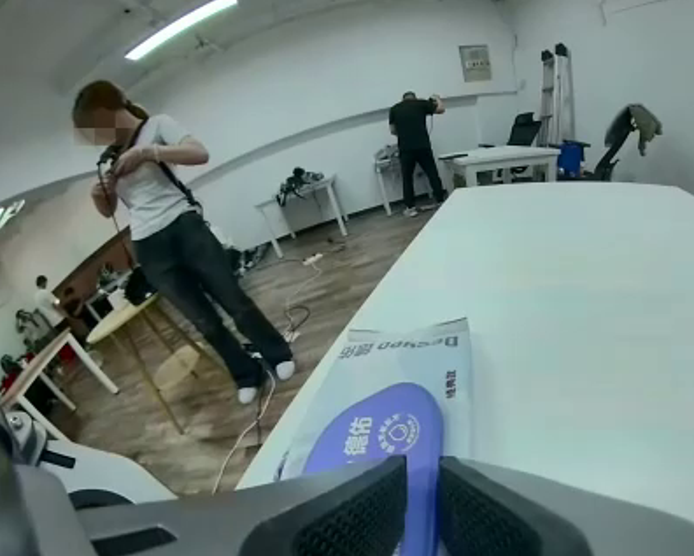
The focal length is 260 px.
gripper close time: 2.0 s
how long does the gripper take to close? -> 2.0 s
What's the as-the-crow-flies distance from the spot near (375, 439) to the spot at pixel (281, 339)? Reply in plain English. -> Somewhere around 58.9 inches.
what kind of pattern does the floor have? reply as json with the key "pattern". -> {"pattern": "wood grain planks"}
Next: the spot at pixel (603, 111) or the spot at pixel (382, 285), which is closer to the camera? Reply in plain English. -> It looks like the spot at pixel (382, 285) is nearer.
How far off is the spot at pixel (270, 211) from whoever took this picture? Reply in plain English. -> About 161.7 inches.
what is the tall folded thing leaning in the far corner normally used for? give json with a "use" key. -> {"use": "climbing up to reach high places"}
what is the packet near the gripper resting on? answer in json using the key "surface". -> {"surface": "white table"}
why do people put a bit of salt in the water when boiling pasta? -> it seasons the pasta while it cooks.
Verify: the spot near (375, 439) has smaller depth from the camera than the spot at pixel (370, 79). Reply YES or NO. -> YES
